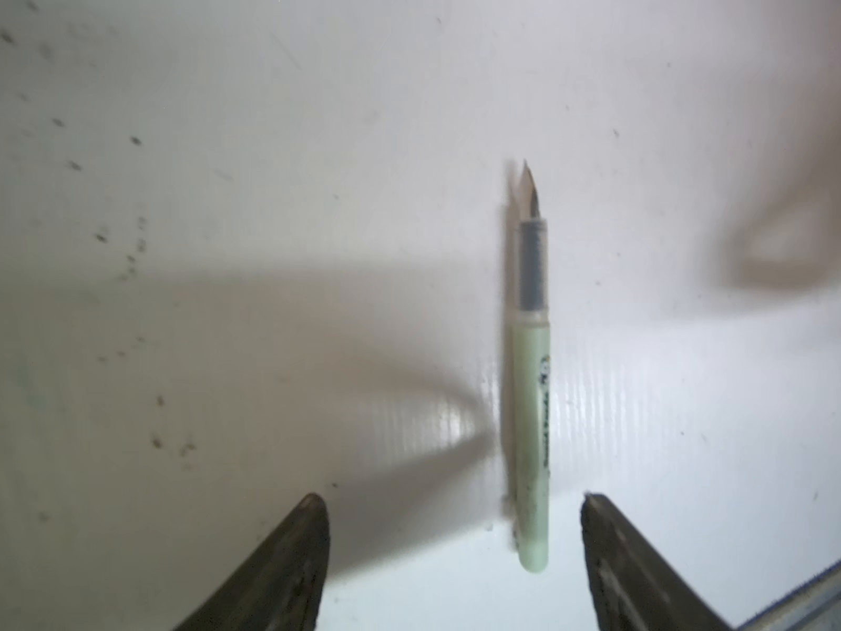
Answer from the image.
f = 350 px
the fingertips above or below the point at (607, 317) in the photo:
below
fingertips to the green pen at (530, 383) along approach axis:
0.034 meters
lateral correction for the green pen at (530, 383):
right
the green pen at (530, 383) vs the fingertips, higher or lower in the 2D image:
higher
